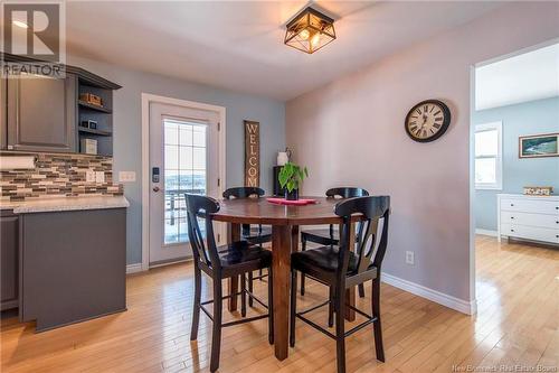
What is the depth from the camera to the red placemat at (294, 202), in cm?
192.9
